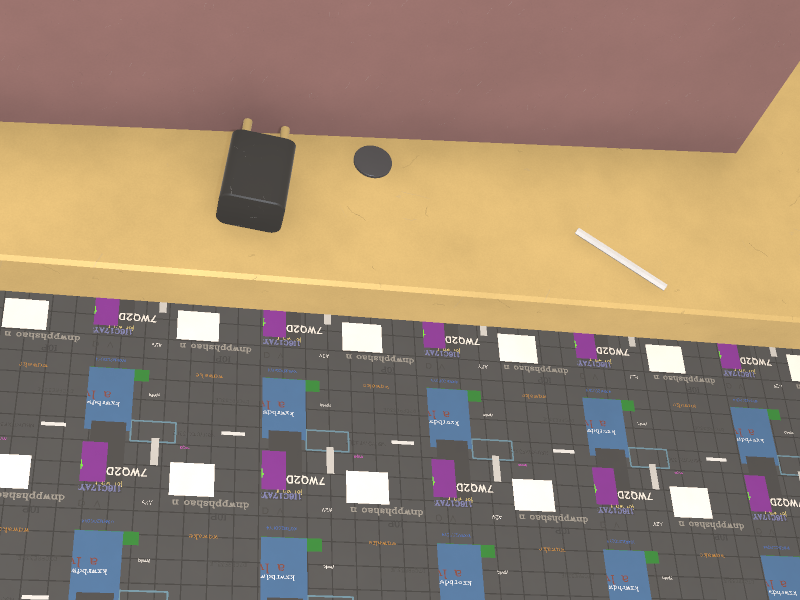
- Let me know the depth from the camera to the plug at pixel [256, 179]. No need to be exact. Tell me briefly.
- 24 inches from the camera.
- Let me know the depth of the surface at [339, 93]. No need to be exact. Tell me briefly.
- 25 inches from the camera.
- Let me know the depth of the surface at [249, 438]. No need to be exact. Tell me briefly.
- 54 inches from the camera.
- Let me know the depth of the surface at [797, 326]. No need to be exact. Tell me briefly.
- 27 inches from the camera.
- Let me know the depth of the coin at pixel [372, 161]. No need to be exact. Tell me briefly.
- 26 inches from the camera.
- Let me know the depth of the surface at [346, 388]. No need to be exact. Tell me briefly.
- 56 inches from the camera.
